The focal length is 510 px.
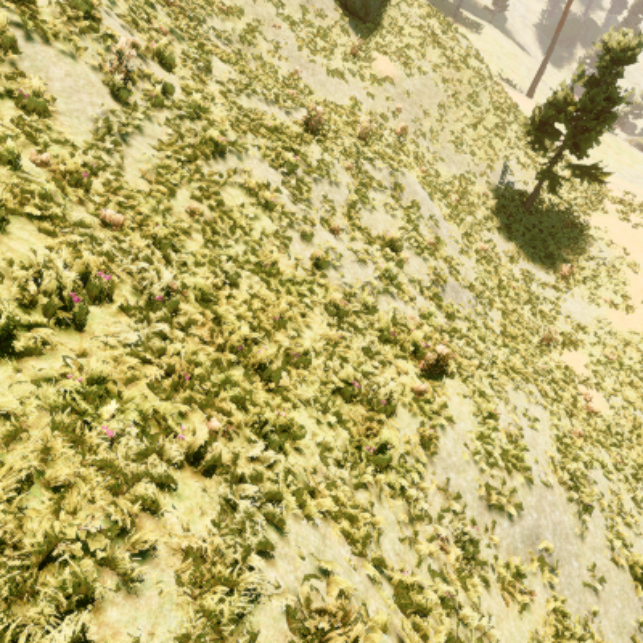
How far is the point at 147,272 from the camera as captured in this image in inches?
272

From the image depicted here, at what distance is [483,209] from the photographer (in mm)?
26753

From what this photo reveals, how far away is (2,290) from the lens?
509 cm

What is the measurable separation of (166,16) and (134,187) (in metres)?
7.99

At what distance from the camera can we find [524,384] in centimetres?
1438

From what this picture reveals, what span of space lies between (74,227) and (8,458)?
416 centimetres

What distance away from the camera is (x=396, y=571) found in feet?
20.3

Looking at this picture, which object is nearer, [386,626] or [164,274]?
[386,626]

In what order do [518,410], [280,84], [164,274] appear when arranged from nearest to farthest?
[164,274] < [518,410] < [280,84]

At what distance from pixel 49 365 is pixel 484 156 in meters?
28.9

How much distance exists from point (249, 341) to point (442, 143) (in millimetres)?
22819

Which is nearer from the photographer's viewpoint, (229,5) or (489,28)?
(229,5)

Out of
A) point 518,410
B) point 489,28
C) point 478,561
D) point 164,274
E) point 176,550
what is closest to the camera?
point 176,550

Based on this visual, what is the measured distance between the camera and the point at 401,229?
1559 cm

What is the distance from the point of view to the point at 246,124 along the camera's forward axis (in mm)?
13114

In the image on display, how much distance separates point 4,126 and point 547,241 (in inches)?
1004

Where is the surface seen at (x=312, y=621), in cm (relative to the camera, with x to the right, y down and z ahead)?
(-7, 241, 398)

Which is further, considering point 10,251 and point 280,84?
point 280,84

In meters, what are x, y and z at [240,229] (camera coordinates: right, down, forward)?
(-1.63, -1.82, 10.37)

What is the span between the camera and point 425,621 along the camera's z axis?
582 cm

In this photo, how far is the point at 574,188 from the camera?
31372 millimetres

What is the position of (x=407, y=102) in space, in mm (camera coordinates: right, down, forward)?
(4181, -10652, 26028)

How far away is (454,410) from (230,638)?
24.8ft
